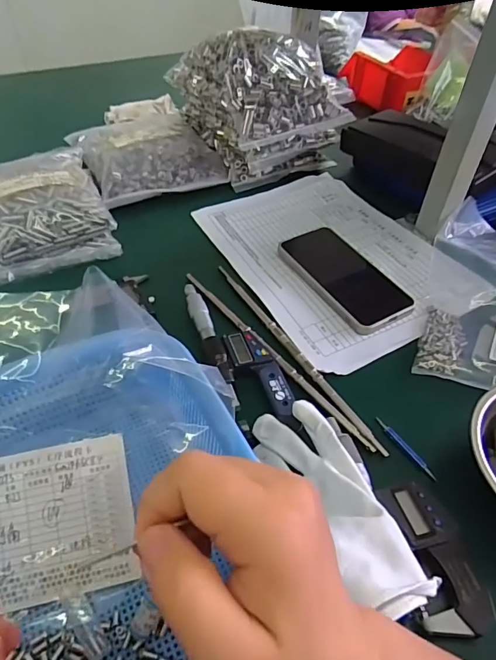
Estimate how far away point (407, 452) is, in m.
0.345
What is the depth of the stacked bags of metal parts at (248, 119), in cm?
62.6
